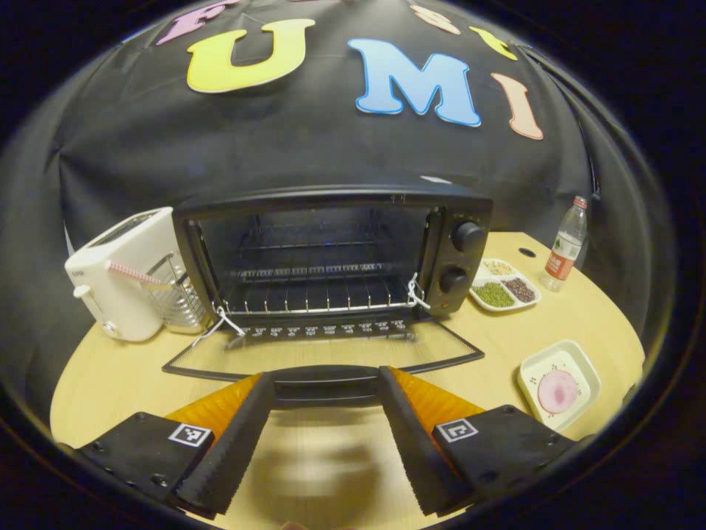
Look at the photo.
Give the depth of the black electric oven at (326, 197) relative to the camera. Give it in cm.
19.9 cm

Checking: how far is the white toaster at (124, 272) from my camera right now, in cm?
19.3 cm

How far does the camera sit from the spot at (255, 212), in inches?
7.6 in

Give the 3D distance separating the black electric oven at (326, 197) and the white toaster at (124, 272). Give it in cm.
27.6 cm

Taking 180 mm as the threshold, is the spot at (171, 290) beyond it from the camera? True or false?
True

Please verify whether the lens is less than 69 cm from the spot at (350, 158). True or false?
True

